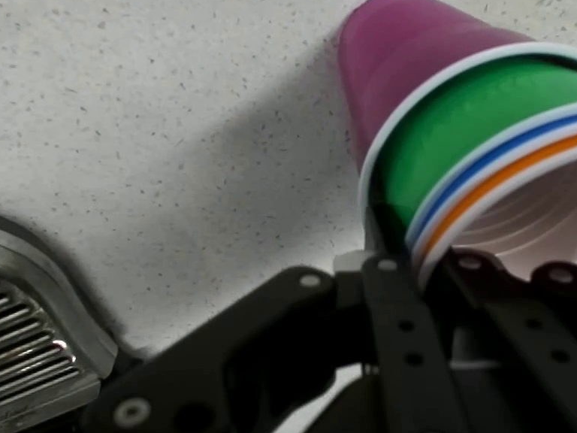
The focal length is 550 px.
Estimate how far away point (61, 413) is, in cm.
34.2
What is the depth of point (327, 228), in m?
0.332
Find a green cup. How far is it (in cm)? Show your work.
Pixel: (509, 89)
Opposite edges: (380, 183), (569, 67)
Size in the image = √((569 − 380)² + (183 − 67)²) = 222 px
Physical size ≈ 6.3 cm
Depth = focal length × physical size / size in the image = 550 × 6.3 / 222 = 15.6 cm
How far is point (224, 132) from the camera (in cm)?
28.8
